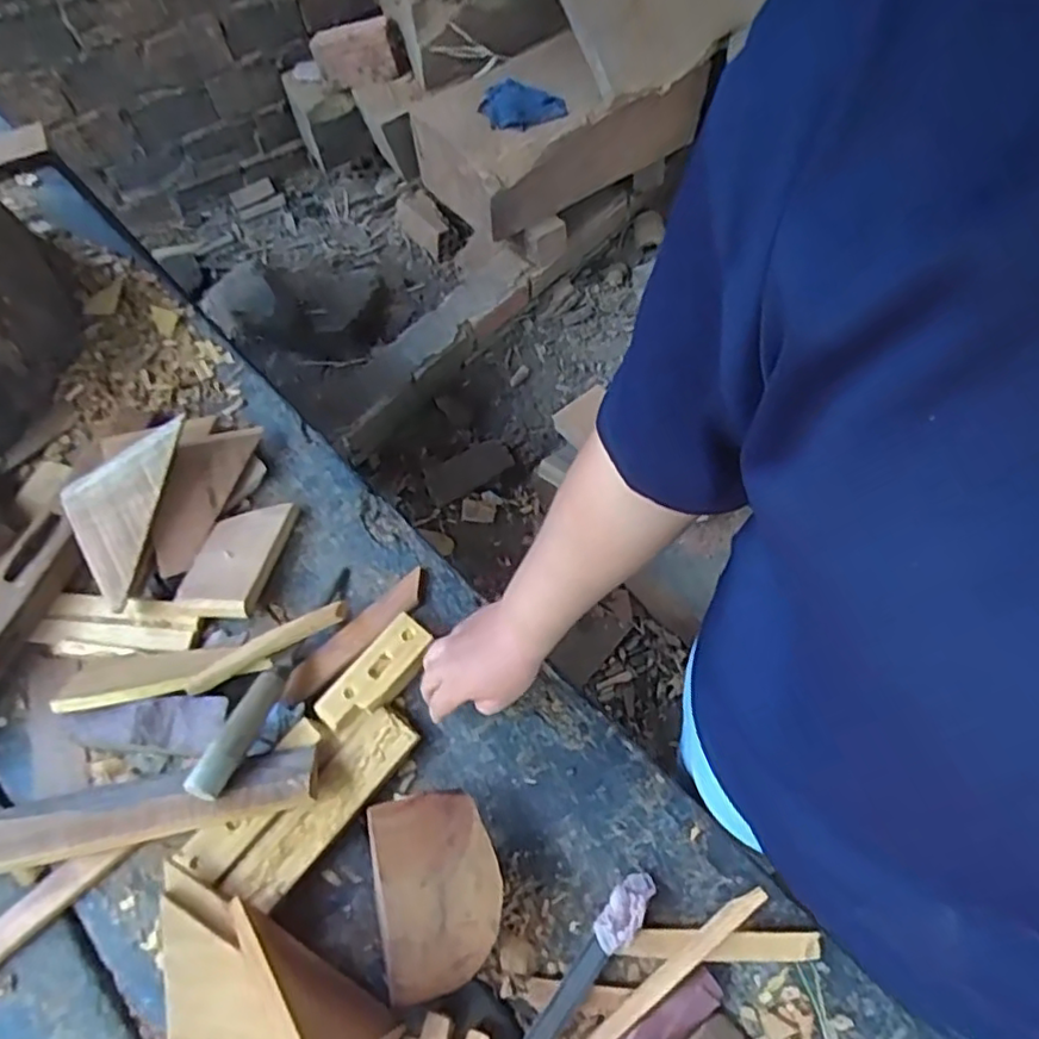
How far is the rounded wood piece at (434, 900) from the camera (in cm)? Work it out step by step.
Edge pixels: (425, 793), (453, 992)
Physical size ≈ 16.0 cm
Size in the image = √((453 - 425)² + (992 - 793)²) = 201 px
Focal length ≈ 720 px
Depth = focal length × physical size / size in the image = 720 × 16.0 / 201 = 57.3 cm
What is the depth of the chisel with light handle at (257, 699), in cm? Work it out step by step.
Edge pixels: (350, 572), (194, 796)
Physical size ≈ 25.4 cm
Size in the image = √((350 - 194)² + (796 - 572)²) = 273 px
Depth = focal length × physical size / size in the image = 720 × 25.4 / 273 = 67.0 cm
